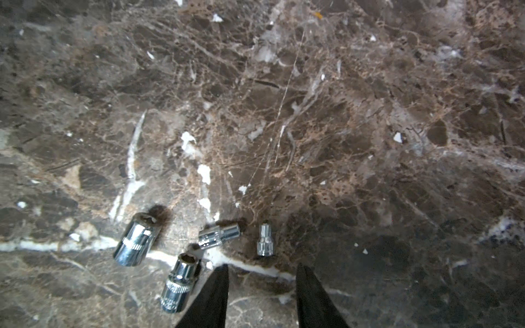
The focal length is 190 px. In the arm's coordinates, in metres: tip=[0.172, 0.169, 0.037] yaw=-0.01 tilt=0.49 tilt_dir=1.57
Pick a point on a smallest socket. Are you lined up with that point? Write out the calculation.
Smallest socket: at (264, 240)
Going straight down, the gripper lands at: (261, 250)
Offset right in the picture ≈ 0.003 m
Offset up in the picture ≈ 0.006 m
Picture right, in the arm's axes = (cos(yaw), sin(yaw)) = (cos(-0.01), sin(-0.01)) = (1.000, -0.010)
Picture up, in the arm's axes = (-sin(yaw), cos(yaw)) = (0.010, 1.000)
Move = offset right * picture right + offset up * picture up = 0.003 * (1.000, -0.010) + 0.006 * (0.010, 1.000) = (0.003, 0.006) m
Goal = tip + move = (0.172, 0.169) + (0.003, 0.006) = (0.175, 0.175) m
Length of the move = sqrt(0.003^2 + 0.006^2) = 0.007 m
Lined up (within 0.02 m)? 0.007 < 0.02, so yes
